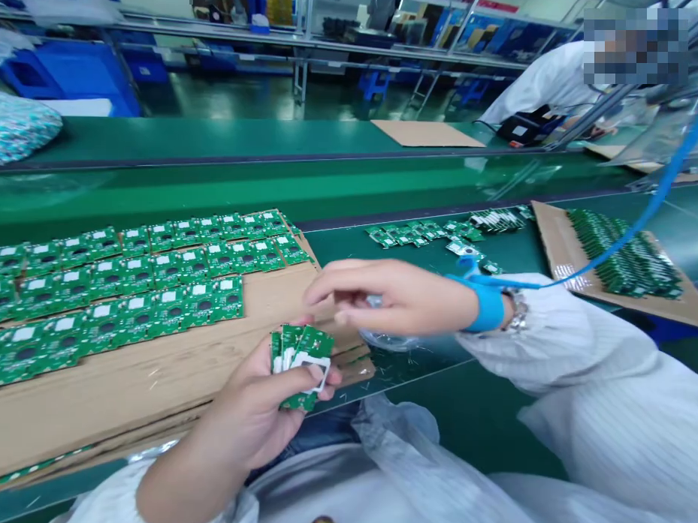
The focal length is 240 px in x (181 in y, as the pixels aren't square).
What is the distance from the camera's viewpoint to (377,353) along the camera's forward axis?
1.106 feet

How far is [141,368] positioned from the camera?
0.199 metres

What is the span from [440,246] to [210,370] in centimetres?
47.0

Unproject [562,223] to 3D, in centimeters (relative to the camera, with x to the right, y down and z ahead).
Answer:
(52.4, -12.5, 67.2)

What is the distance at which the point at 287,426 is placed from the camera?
16.4cm

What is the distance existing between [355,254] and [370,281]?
292 millimetres

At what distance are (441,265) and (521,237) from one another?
10.47 inches

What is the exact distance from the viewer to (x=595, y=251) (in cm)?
61.0

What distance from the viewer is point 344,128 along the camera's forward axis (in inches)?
165.32

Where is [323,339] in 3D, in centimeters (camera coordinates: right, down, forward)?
(-2.2, 8.4, 19.3)

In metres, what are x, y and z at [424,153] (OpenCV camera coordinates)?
(0.251, -0.491, 0.860)

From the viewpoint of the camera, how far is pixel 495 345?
204 mm

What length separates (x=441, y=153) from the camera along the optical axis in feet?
2.847

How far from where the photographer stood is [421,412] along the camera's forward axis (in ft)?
1.208

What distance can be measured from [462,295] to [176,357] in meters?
0.265

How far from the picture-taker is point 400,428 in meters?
0.297
